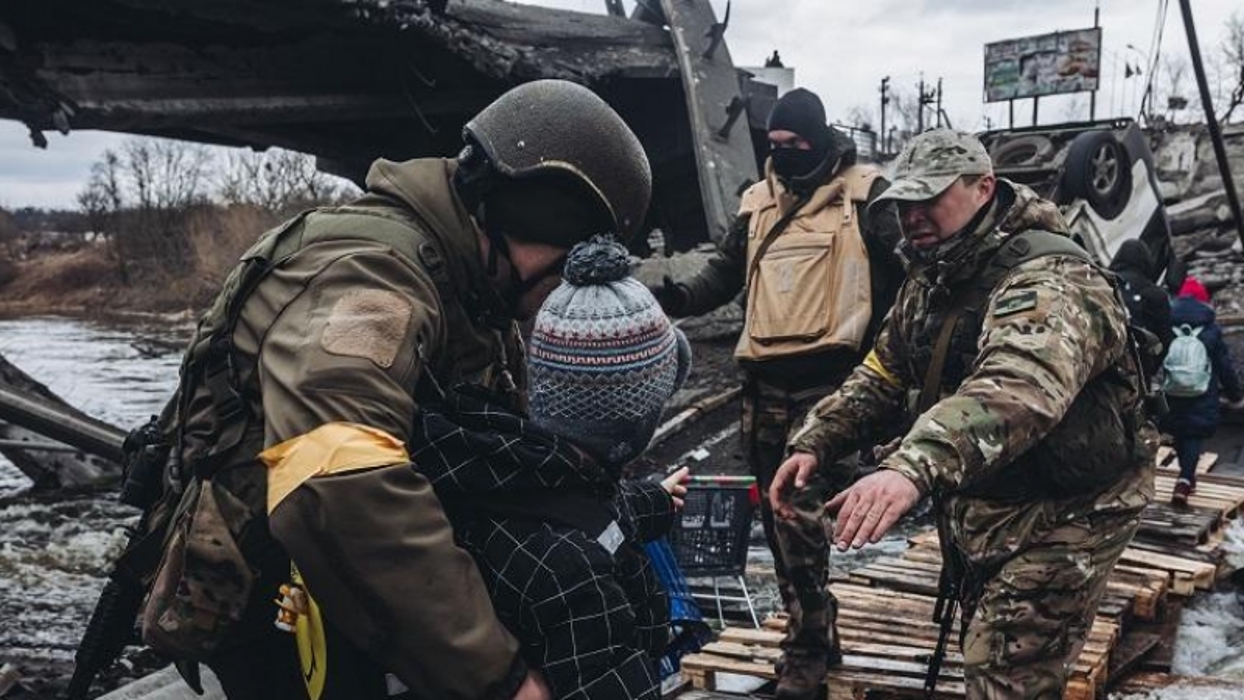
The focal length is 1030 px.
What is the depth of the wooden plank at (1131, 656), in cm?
469.1
